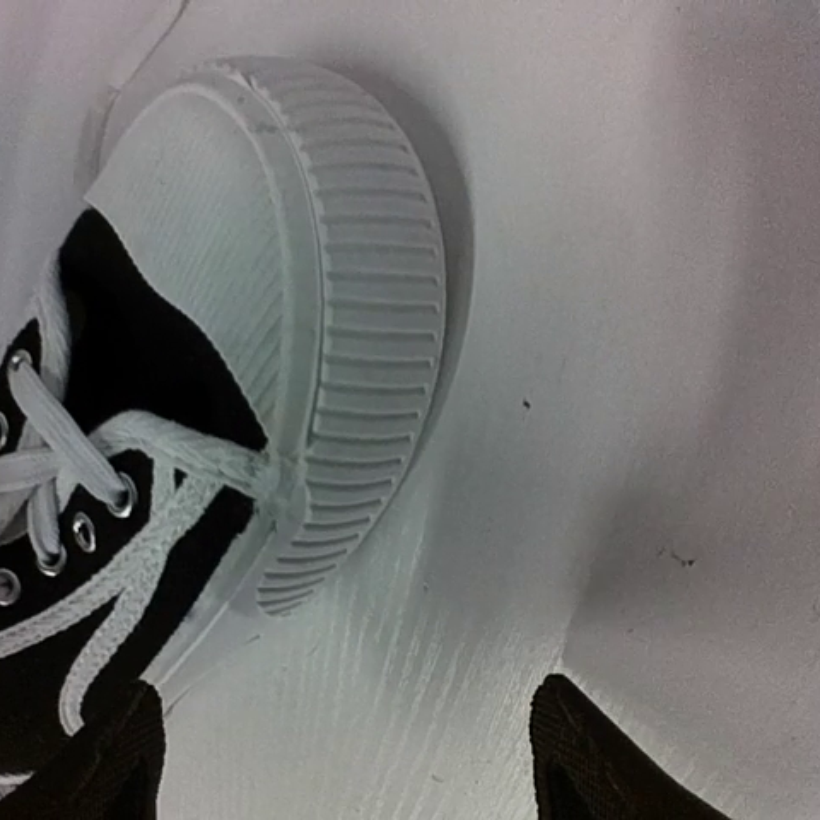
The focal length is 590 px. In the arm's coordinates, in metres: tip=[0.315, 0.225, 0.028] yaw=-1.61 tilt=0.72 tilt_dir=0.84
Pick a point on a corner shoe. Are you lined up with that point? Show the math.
Corner shoe: pixel (192, 431)
Going straight down, the gripper lands at: (441, 643)
Gap right in the image ≈ -0.029 m
Gap up in the image ≈ 0.048 m
Image right, in the arm's axes = (cos(yaw), sin(yaw)) = (cos(-1.61), sin(-1.61)) = (-0.039, -0.999)
Image up, in the arm's axes = (-sin(yaw), cos(yaw)) = (0.999, -0.039)
Move = gap right × image right + gap up × image up = -0.029 × (-0.039, -0.999) + 0.048 × (0.999, -0.039) = (0.049, 0.027) m
Goal = tip + move = (0.315, 0.225) + (0.049, 0.027) = (0.364, 0.252) m
Length of the move = √(0.049² + 0.027²) = 0.056 m
Lined up (within 0.02 m)? 0.056 ≥ 0.02, so no
